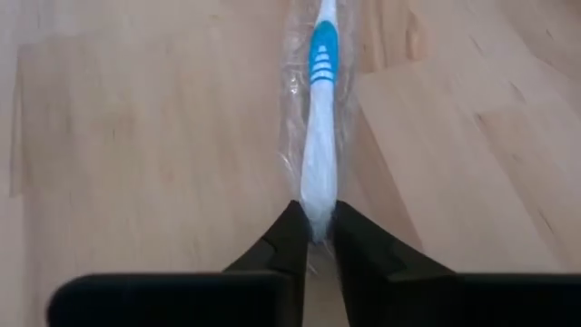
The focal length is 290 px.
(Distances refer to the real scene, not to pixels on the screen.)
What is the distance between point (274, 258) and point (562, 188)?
4.54 inches

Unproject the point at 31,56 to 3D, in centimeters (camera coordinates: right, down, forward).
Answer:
(-10.7, -4.5, 11.9)

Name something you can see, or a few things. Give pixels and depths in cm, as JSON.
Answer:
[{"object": "wrapped toothbrush", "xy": [320, 136], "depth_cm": 10.5}]

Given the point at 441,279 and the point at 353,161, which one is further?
the point at 353,161

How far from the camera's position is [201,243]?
99 millimetres

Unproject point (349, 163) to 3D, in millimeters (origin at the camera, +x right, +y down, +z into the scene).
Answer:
(21, -1, 110)

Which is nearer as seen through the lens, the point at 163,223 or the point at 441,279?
the point at 441,279

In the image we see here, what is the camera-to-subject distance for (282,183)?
0.350 feet

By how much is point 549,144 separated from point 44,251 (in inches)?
7.42

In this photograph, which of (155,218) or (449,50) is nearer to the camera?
(155,218)

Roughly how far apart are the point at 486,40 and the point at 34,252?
194mm

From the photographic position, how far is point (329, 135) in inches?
4.18

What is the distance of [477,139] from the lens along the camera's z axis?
0.115 m

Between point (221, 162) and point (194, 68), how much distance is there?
0.042m

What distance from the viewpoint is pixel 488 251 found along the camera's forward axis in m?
0.102

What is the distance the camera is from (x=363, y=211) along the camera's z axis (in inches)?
4.11

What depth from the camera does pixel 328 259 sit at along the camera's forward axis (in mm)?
99

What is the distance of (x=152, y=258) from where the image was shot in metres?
0.097
